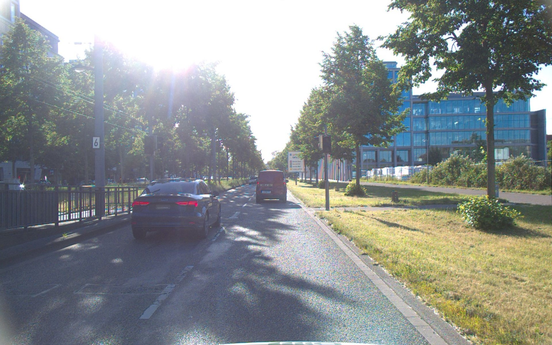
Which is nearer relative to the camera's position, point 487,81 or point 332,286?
point 332,286

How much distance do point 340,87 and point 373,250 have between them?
25.2m

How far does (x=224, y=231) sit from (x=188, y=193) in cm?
322

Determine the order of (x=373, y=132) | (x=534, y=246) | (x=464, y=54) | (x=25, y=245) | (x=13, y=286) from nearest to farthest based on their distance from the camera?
(x=13, y=286)
(x=25, y=245)
(x=534, y=246)
(x=464, y=54)
(x=373, y=132)

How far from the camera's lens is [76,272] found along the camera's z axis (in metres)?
7.57

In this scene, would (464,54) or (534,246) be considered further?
(464,54)

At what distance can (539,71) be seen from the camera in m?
12.4

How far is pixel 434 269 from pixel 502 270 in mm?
1193

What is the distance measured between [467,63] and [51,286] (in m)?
11.6

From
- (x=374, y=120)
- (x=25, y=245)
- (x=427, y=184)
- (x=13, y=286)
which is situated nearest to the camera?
(x=13, y=286)

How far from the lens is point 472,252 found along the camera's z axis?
9.30 metres

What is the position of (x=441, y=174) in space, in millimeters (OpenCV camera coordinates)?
(15671, 489, 45154)

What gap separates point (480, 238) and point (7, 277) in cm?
989

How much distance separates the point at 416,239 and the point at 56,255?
25.3 ft

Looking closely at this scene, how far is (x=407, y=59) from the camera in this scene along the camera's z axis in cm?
1540

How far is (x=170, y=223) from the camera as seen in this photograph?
9722 mm

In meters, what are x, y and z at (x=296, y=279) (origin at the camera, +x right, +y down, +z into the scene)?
(0.24, 1.60, 7.12)

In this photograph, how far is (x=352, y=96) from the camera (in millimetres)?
32743

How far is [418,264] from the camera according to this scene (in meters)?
7.30

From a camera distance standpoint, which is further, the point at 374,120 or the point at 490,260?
the point at 374,120

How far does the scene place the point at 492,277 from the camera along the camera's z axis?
648 centimetres

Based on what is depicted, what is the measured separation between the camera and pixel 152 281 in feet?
22.6

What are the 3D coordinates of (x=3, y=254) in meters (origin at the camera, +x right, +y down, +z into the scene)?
(-5.03, 1.47, 8.44)
